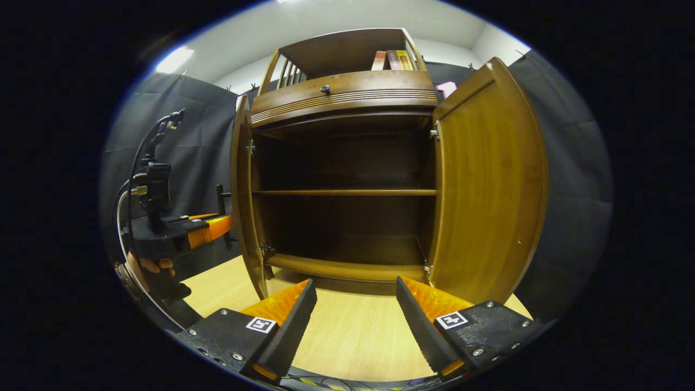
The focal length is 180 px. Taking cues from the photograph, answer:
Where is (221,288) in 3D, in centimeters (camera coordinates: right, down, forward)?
(-49.4, 39.0, 45.2)

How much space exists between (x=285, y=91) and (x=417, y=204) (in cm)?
72.4

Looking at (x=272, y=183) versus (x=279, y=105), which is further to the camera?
(x=272, y=183)

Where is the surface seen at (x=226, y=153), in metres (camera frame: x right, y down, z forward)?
(-0.907, -0.387, 1.021)

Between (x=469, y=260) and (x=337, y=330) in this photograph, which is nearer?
(x=469, y=260)

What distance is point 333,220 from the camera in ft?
2.835

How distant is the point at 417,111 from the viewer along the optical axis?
353 millimetres

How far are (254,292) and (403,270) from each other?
1.733 ft

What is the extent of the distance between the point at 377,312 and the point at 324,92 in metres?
0.718

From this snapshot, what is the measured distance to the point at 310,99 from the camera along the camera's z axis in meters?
0.401

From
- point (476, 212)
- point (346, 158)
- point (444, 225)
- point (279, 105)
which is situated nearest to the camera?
point (476, 212)

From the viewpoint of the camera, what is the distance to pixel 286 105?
41.9cm

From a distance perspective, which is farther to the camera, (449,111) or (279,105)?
(279,105)

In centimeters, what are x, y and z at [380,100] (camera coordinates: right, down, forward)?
(7.7, -27.4, 35.6)

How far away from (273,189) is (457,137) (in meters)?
0.619

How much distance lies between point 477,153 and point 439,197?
0.185 meters

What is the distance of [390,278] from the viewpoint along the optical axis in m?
0.453

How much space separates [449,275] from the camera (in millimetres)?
280

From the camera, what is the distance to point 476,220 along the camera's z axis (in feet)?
0.684

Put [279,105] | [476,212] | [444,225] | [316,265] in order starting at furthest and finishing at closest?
[316,265] > [279,105] > [444,225] > [476,212]

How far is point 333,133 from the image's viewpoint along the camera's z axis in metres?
0.630

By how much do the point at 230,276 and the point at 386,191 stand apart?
2.392ft

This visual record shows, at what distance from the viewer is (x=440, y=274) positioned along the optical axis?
1.063 ft
